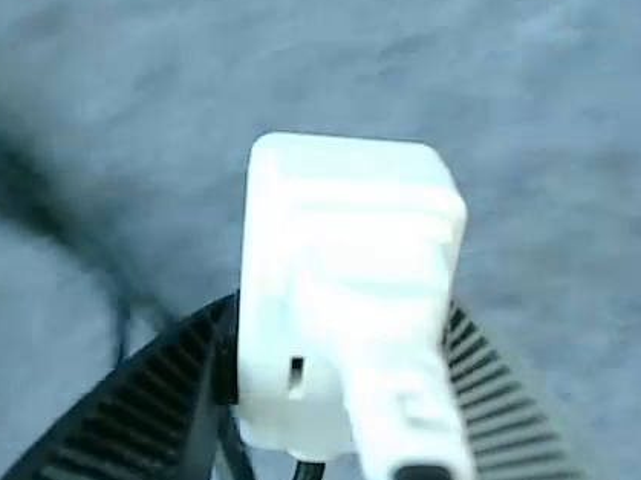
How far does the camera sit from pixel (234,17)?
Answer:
approx. 6.0 in
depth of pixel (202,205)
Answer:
approx. 6.9 in
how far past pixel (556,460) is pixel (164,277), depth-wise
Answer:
approx. 3.8 in
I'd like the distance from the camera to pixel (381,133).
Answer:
approx. 6.5 in
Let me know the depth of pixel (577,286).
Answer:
approx. 7.2 in
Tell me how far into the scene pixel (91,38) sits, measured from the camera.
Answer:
approx. 6.1 in
